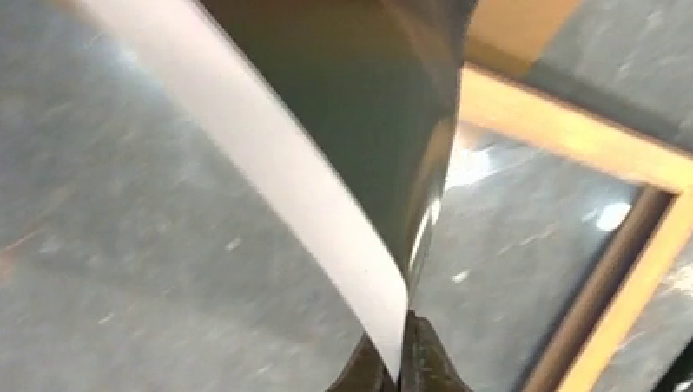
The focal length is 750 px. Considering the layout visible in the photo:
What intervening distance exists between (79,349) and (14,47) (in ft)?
0.419

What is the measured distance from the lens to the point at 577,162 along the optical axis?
30.3 cm

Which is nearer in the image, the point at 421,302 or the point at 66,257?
the point at 66,257

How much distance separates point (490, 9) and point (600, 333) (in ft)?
0.485

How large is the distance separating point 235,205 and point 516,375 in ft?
0.510

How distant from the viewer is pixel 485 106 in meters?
0.265

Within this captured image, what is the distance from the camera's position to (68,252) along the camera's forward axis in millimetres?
304

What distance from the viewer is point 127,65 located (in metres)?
0.274

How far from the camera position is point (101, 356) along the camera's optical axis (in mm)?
326

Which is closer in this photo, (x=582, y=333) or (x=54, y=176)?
(x=54, y=176)

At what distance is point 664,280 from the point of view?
33.3 centimetres

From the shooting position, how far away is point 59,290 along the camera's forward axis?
1.020 ft

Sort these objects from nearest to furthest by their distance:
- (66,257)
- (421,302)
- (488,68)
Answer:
(488,68) → (66,257) → (421,302)

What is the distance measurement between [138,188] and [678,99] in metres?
0.215

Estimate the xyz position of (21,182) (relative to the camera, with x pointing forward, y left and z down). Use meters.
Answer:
(0.290, 0.120, -0.004)

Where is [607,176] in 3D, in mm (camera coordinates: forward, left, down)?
(306, -109, -8)

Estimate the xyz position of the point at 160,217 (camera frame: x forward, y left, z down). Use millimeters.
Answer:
(300, 72, 9)

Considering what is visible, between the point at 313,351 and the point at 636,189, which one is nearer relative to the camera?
the point at 636,189

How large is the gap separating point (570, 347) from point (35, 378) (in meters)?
0.234

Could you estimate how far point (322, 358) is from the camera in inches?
13.23

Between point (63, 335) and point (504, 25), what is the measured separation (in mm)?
217

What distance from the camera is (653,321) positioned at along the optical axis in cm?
34.2

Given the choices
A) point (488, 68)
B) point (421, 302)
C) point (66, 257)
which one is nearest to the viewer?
point (488, 68)
